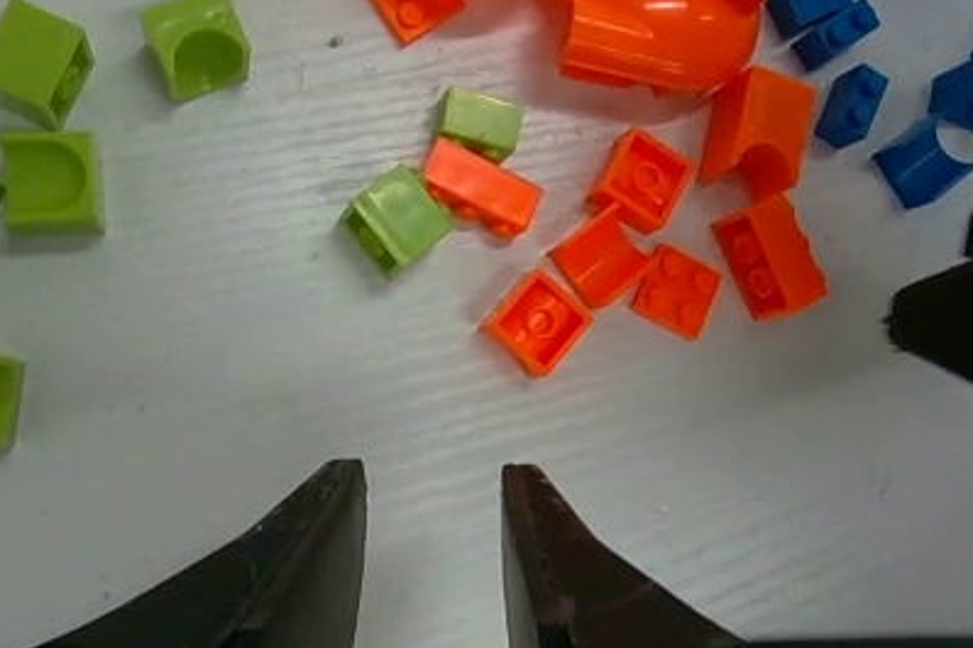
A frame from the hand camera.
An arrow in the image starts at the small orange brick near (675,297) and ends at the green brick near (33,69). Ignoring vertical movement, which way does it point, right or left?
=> left
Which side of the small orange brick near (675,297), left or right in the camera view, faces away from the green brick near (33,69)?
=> right
